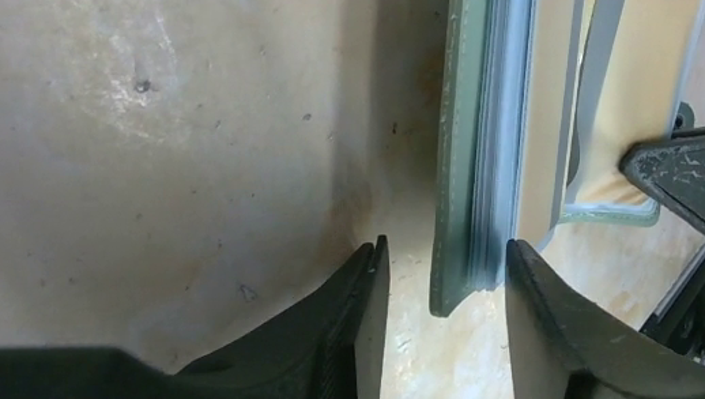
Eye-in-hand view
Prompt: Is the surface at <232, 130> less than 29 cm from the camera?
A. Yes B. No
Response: A

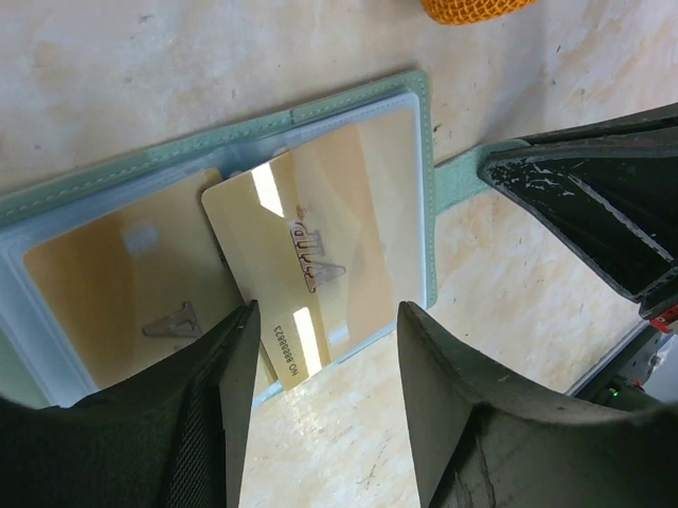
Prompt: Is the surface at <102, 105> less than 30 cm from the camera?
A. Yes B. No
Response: A

